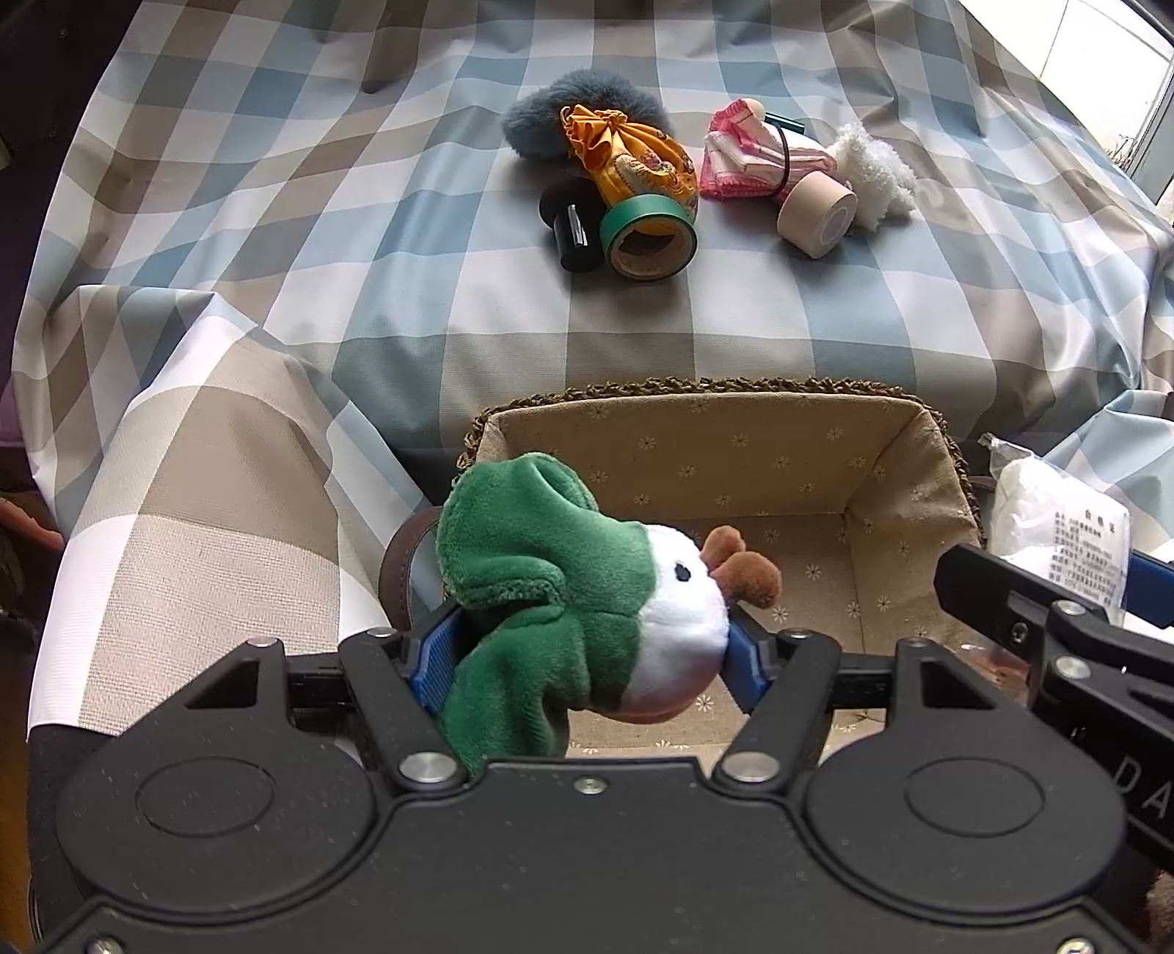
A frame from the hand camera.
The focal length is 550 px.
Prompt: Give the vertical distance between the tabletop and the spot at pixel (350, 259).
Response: The spot at pixel (350, 259) is 0.000 m above the tabletop.

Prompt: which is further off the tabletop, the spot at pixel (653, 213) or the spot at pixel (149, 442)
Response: The one that's higher is the spot at pixel (149, 442).

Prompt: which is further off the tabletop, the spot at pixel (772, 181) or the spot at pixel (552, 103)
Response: The one that's higher is the spot at pixel (552, 103).

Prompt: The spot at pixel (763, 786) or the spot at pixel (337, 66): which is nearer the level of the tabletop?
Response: The one that's lower is the spot at pixel (337, 66).

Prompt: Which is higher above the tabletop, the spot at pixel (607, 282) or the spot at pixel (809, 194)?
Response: Of the spot at pixel (607, 282) and the spot at pixel (809, 194), the spot at pixel (809, 194) is higher.

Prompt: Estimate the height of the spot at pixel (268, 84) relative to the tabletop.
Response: Relative to the tabletop, the height of the spot at pixel (268, 84) is 0.040 m.

